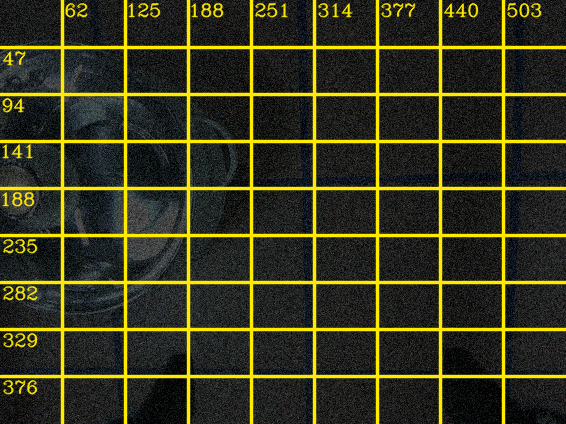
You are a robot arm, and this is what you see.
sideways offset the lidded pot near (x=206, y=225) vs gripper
Left by 93 millimetres
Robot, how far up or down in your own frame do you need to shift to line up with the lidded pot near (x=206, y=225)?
Up by 21 millimetres
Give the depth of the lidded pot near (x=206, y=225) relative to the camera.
416 millimetres
